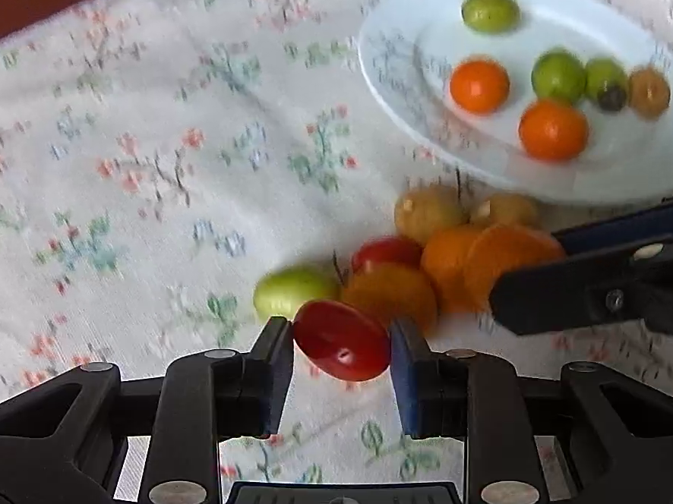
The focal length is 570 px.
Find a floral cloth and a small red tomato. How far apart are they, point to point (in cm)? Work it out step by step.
Floral cloth: at (93, 191), depth: about 24.6 cm
Small red tomato: at (342, 338), depth: about 15.1 cm
Difference in the image plane: about 12.4 cm
Depth difference = 24.6 - 15.1 = 9.5 cm
Distance = sqrt(difference in the image plane^2 + depth difference^2) = sqrt(12.4^2 + 9.5^2) = 15.6 cm
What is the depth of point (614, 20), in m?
0.34
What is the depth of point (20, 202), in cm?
24.0
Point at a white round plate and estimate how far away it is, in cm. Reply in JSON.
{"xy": [413, 37], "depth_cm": 31.8}
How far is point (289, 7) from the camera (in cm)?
34.6
